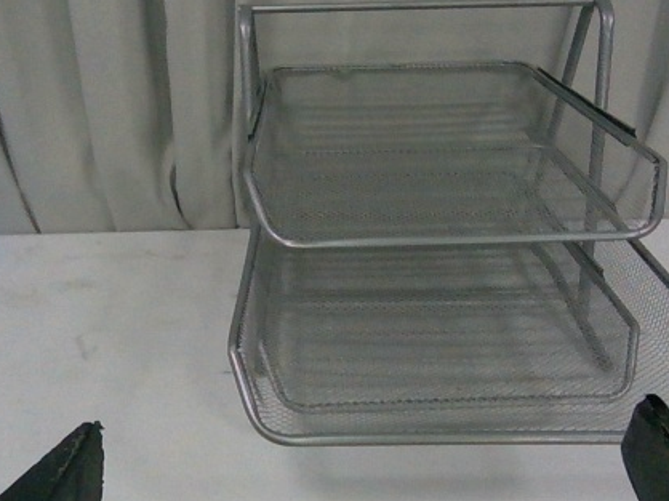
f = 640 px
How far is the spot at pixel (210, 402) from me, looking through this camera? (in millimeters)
about 496 millimeters
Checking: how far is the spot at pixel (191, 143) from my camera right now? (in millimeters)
about 681 millimeters
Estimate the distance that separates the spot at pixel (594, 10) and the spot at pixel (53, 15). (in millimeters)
about 525 millimeters
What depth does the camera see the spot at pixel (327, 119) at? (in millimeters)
about 746 millimeters
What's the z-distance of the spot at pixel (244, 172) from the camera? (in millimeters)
about 418 millimeters
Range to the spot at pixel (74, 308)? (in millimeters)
about 614 millimeters
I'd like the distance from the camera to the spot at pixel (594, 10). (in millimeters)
about 632 millimeters
